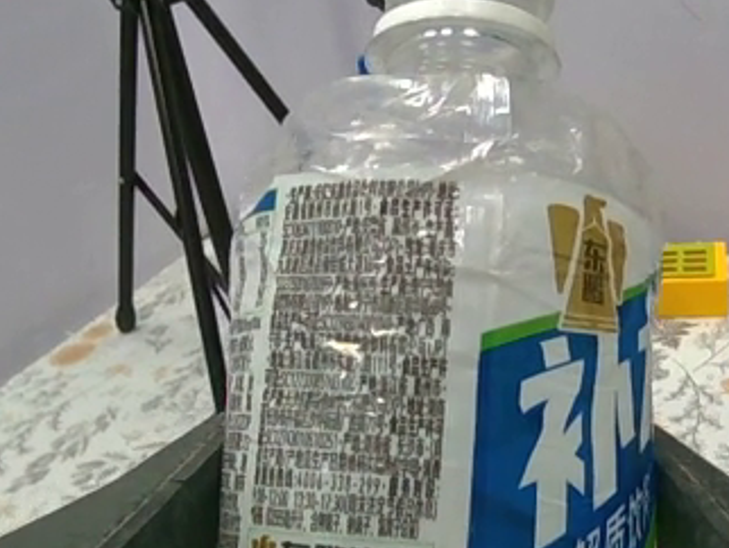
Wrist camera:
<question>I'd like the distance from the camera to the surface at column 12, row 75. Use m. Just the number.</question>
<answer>0.823</answer>
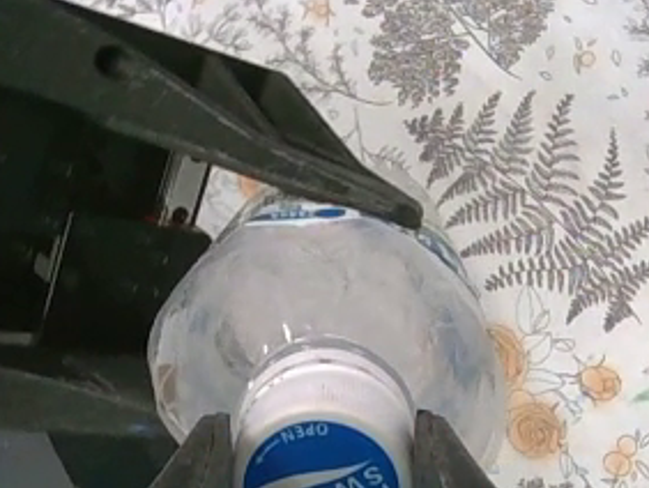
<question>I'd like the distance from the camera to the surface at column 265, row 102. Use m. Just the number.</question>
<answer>0.257</answer>
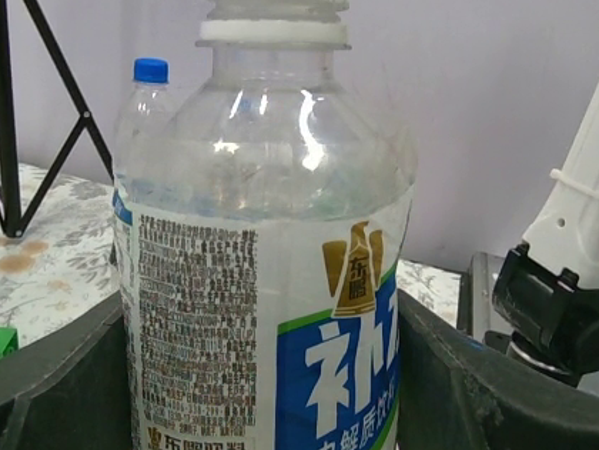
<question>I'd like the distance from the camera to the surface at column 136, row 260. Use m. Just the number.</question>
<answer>0.101</answer>
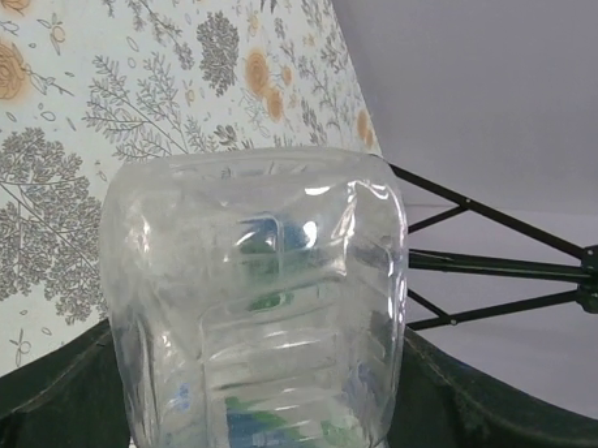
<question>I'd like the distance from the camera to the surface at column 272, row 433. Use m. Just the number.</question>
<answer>0.109</answer>
